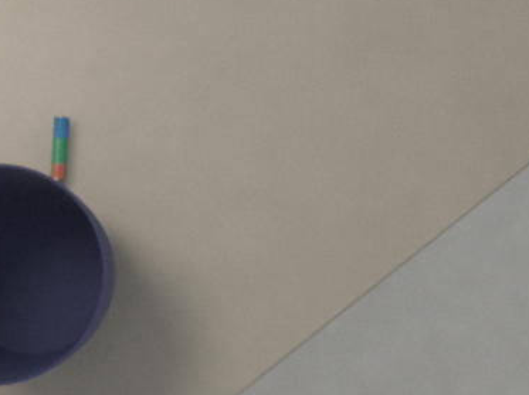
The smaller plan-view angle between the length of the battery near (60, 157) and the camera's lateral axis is 88 degrees.
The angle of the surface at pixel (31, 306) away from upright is 90 degrees.
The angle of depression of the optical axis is 82 degrees.
